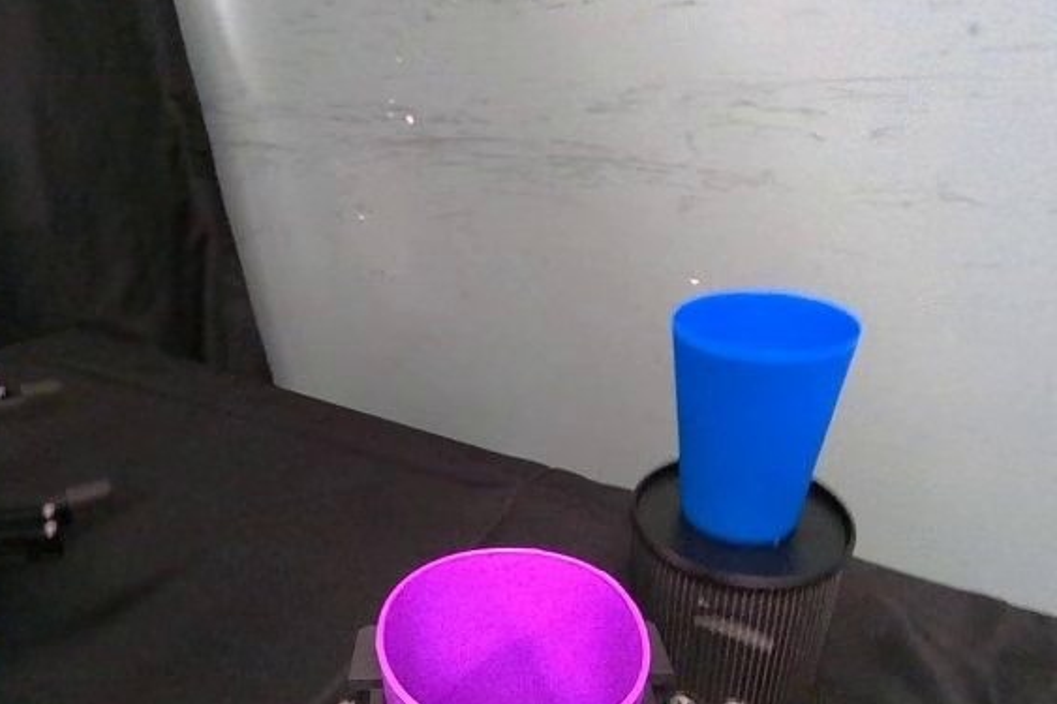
**Could a parallel gripper set to 2.5 in close around the blue cup at pixel (763, 359)? Write 1 for yes and 0 for no.**
1

